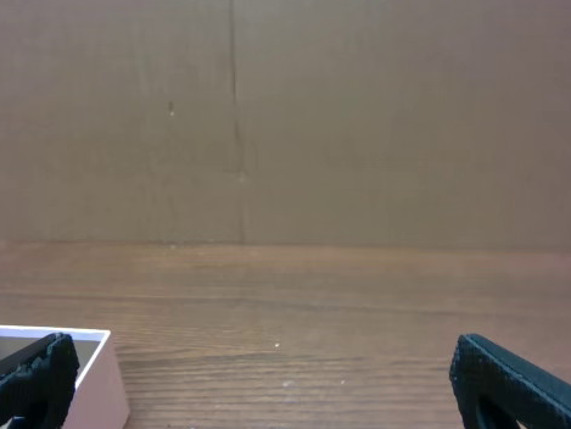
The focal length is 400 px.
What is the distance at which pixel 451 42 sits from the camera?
21.00 inches

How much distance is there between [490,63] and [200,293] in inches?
19.75

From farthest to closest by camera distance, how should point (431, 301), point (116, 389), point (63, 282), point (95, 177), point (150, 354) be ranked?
point (95, 177)
point (63, 282)
point (431, 301)
point (150, 354)
point (116, 389)

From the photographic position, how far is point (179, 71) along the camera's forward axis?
0.559m

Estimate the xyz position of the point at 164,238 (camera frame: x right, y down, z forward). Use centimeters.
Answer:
(-21.1, 4.2, 67.7)

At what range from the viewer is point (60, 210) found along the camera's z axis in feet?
2.173

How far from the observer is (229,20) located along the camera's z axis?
1.739 ft

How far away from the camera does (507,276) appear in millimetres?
590

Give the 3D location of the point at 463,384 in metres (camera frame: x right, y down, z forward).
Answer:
(0.040, 0.039, 0.092)

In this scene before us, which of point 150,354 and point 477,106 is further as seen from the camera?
point 477,106

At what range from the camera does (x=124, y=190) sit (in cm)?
64.3

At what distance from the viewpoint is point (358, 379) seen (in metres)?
0.416

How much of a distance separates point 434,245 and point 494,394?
615mm

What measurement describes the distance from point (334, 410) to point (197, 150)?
0.409 m

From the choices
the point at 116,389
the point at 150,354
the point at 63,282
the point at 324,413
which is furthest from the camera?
the point at 63,282

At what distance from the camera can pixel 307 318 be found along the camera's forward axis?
1.653ft

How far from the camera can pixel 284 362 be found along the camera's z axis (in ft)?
1.434

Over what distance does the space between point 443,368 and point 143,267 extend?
44.0cm

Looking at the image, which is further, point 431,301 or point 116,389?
point 431,301

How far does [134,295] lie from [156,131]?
249 millimetres

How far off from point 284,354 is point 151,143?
0.375 meters

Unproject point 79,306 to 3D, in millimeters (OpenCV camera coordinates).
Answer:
(-282, 126, 521)

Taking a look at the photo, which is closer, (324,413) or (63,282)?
(324,413)
